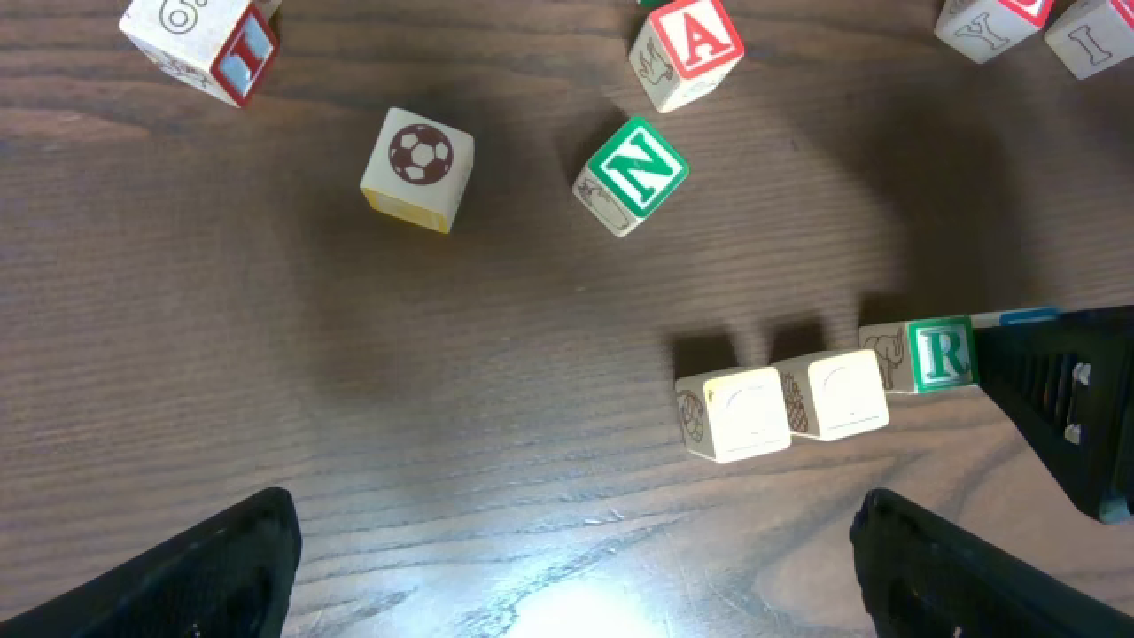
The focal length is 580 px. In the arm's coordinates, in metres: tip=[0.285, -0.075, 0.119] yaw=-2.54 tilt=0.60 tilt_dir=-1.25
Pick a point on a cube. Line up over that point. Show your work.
Cube: at (419, 169)
Spot straight below the gripper: (504, 447)
Error right in the picture ~ -0.034 m
Error up in the picture ~ 0.095 m
Picture right, in the arm's axes = (cos(yaw), sin(yaw)) = (cos(-2.54), sin(-2.54)) = (-0.824, -0.566)
Picture up, in the arm's axes = (-sin(yaw), cos(yaw)) = (0.566, -0.824)
Move = error right * picture right + error up * picture up = -0.034 * (-0.824, -0.566) + 0.095 * (0.566, -0.824) = (0.082, -0.059) m
New position = tip + move = (0.285, -0.075) + (0.082, -0.059) = (0.367, -0.134) m
Distance to move = sqrt(0.082**2 + (-0.059)**2) = 0.101 m
Lined up to begin with (within 0.02 m)? 0.101 >= 0.02, so no
